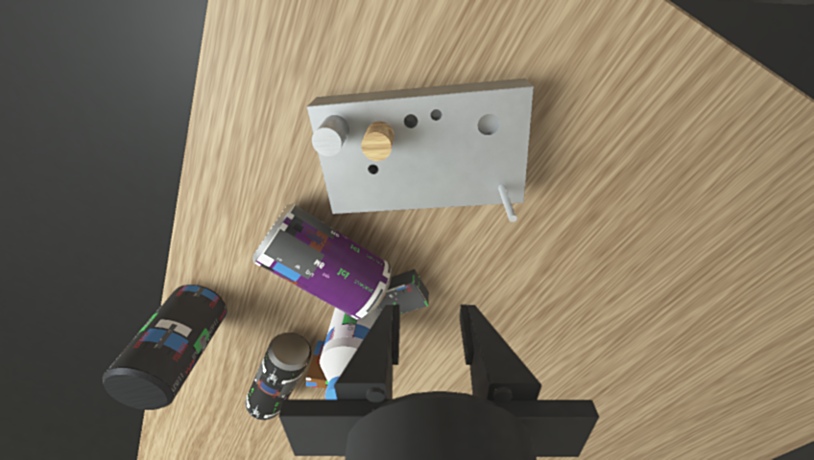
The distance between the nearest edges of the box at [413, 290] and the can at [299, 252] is 0.4 cm.
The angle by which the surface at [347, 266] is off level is 52°.
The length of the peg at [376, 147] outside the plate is 2.6 cm.
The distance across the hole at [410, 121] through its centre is 1.1 cm.
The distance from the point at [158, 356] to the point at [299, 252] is 18.0 cm.
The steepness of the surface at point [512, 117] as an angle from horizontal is 0°.
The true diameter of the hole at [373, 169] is 0.9 cm.
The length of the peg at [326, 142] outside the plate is 3.2 cm.
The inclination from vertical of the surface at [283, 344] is 0°.
